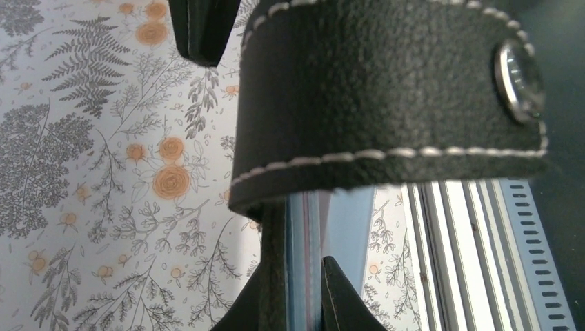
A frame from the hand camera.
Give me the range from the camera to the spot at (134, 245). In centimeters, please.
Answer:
30.1cm
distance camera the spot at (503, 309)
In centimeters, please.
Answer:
31.1cm
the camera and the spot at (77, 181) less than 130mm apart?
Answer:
no
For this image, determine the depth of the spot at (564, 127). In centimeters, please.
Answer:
40.4cm
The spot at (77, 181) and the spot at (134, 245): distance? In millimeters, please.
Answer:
98mm
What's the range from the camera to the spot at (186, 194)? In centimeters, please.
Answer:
32.5cm
